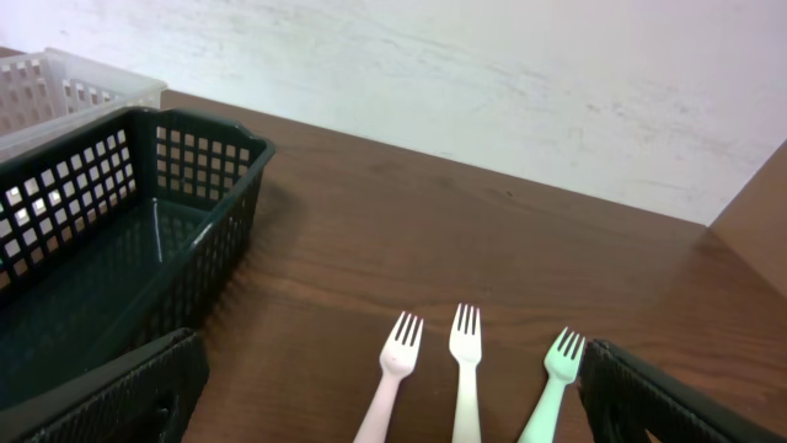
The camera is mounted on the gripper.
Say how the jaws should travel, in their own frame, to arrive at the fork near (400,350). Using the gripper's own axes, the move from the fingertips to the fork near (400,350) is 0.7 cm right, 13.8 cm down and 15.6 cm forward.
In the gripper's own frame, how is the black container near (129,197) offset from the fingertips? The fingertips will meet the black container near (129,197) after a gripper-frame move of 22.5 cm left, 5.3 cm down and 24.3 cm forward.
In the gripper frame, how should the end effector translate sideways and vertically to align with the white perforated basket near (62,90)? The gripper should go 30.9 cm left and 2.8 cm up.
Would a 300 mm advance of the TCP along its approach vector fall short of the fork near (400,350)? nope
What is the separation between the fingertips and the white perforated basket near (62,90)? Estimated at 44.1 cm.
